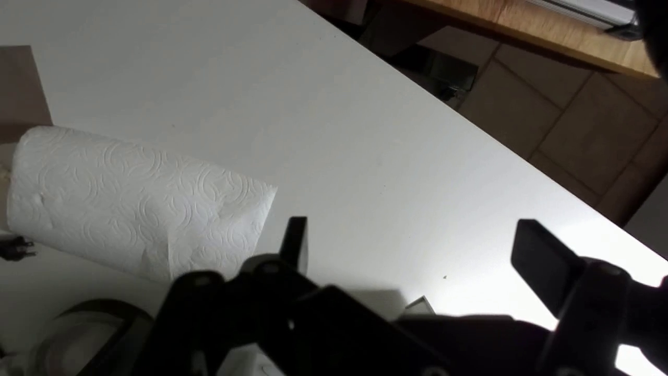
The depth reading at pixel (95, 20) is 43.0 cm.
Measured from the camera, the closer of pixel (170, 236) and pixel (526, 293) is pixel (170, 236).
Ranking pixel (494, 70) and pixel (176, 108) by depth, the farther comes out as pixel (494, 70).
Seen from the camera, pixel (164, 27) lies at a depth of 43.5 cm.
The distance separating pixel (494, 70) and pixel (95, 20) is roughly 111.6 cm.
